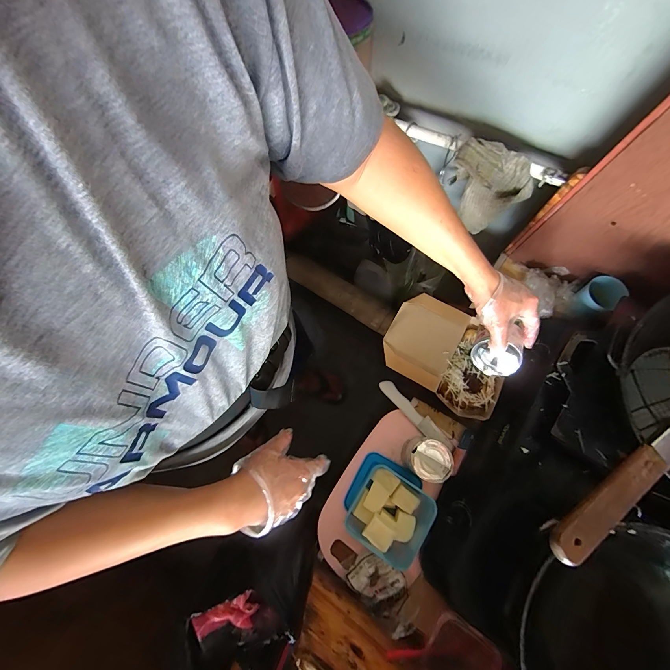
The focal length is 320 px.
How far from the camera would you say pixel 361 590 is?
582 millimetres

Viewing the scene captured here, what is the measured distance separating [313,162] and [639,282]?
0.691 metres

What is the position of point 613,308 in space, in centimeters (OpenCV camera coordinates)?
(55.3, -5.3, 62.5)

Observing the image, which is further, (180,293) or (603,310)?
(603,310)

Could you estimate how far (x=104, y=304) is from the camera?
0.180m

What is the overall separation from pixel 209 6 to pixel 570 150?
2.333 feet

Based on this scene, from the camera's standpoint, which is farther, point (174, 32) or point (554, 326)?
point (554, 326)

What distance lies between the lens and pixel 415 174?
14.89 inches

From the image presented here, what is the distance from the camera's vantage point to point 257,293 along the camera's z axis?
0.275 m

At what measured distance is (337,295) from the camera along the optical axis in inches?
51.77

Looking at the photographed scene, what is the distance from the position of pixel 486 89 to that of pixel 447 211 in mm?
390

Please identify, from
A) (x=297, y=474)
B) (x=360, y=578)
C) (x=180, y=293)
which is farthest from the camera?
(x=360, y=578)

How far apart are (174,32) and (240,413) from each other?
1.096 feet

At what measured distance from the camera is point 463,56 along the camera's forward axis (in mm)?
583

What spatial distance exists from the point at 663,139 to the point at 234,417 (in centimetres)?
67.3

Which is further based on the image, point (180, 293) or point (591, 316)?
point (591, 316)

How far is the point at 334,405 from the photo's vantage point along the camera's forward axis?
145.5 cm

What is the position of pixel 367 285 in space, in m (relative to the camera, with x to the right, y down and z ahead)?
(0.139, -0.211, 1.333)

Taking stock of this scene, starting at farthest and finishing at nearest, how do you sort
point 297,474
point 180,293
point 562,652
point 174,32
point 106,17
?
1. point 562,652
2. point 297,474
3. point 180,293
4. point 174,32
5. point 106,17

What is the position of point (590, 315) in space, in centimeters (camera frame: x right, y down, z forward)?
(52.3, -4.0, 64.6)

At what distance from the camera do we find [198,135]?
7.47 inches

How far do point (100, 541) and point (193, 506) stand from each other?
8.4cm

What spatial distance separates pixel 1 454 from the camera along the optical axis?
168 mm
